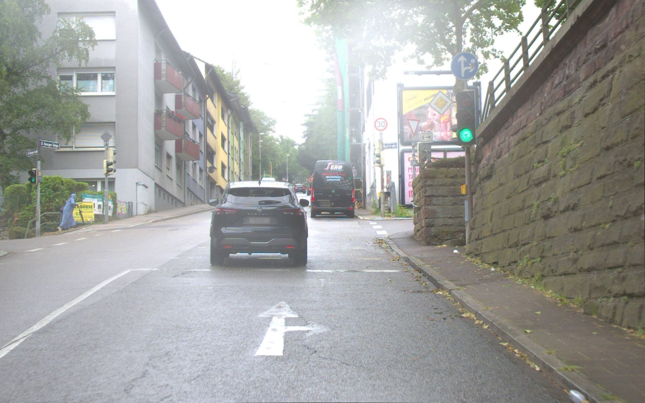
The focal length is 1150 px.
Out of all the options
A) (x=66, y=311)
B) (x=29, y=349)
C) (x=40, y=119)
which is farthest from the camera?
(x=40, y=119)

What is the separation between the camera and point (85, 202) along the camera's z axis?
154 feet

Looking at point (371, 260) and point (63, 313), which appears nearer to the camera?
point (63, 313)

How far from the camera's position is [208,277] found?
1849cm

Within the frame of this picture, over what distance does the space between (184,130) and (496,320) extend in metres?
53.6

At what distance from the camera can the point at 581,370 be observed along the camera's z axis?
30.2 ft

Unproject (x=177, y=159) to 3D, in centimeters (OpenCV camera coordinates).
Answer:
(-857, -227, 6888)

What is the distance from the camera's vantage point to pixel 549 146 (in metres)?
17.2

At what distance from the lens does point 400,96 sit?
56.6m

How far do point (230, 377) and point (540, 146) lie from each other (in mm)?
9857

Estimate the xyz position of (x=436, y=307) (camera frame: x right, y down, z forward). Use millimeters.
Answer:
(1501, 1415, 14860)

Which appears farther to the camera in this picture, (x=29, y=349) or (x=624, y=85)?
(x=624, y=85)

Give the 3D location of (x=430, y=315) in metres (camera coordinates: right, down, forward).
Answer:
(1.33, 1.41, 13.86)

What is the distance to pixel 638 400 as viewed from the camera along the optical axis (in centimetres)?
792

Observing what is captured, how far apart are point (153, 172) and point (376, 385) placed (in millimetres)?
50887

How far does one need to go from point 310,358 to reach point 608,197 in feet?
15.2

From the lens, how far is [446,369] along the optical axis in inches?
386

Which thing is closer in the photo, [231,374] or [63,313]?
[231,374]

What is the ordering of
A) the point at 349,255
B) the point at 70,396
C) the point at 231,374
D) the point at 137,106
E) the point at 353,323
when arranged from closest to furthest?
the point at 70,396
the point at 231,374
the point at 353,323
the point at 349,255
the point at 137,106

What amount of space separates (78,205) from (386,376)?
128 ft

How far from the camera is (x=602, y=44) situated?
49.0ft

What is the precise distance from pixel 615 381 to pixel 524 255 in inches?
358

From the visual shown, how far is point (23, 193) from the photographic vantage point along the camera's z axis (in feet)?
164
